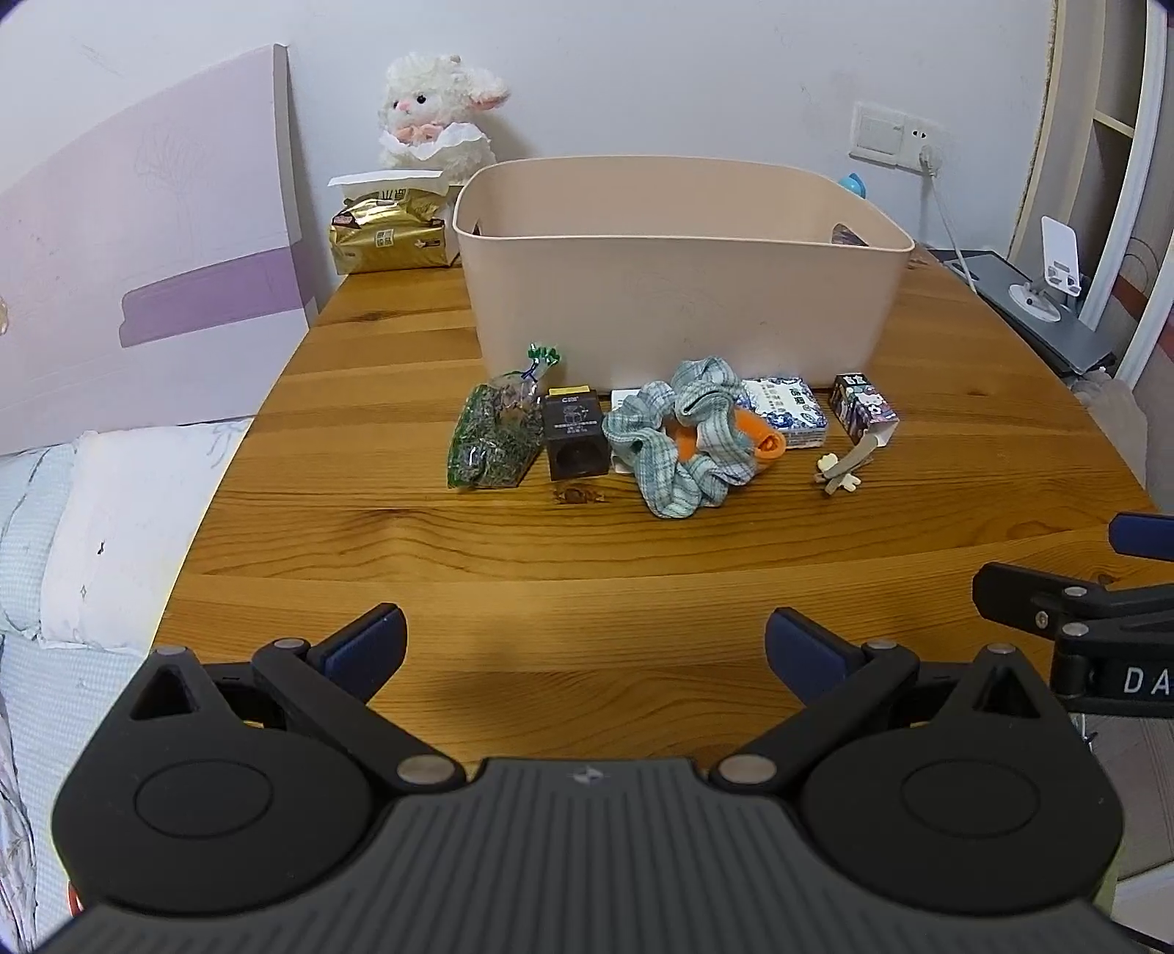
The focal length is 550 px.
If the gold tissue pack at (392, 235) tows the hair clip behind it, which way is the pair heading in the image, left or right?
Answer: left
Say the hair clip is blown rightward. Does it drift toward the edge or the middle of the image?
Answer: the edge
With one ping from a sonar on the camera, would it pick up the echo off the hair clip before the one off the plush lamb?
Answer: yes
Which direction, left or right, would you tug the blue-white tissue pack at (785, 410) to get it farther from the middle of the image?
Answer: right
